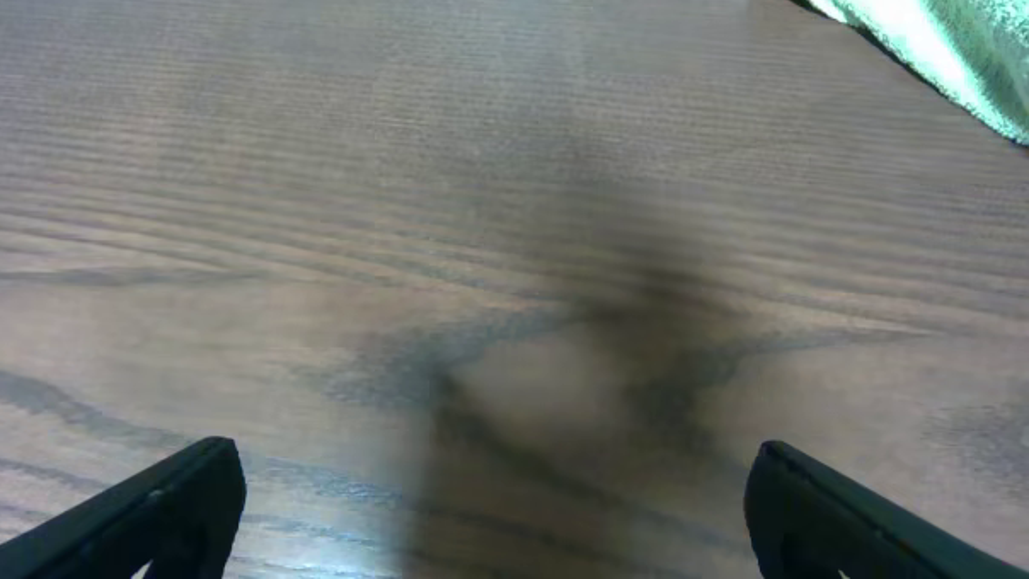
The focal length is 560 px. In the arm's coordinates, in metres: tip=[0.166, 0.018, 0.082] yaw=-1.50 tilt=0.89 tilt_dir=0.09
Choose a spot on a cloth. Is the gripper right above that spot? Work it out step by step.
Cloth: at (944, 14)
Spot straight below the gripper: (491, 496)
Offset right in the image ≈ 0.196 m
Offset up in the image ≈ 0.193 m
Image right, in the arm's axes = (cos(yaw), sin(yaw)) = (cos(-1.50), sin(-1.50)) = (0.071, -0.997)
Image up, in the arm's axes = (-sin(yaw), cos(yaw)) = (0.997, 0.071)
Move = offset right × image right + offset up × image up = 0.196 × (0.071, -0.997) + 0.193 × (0.997, 0.071) = (0.206, -0.182) m
Target = tip + move = (0.166, 0.018) + (0.206, -0.182) = (0.372, -0.164) m
Distance to move = √(0.206² + (-0.182)²) = 0.275 m
Lined up (within 0.02 m)? 0.275 ≥ 0.02, so no
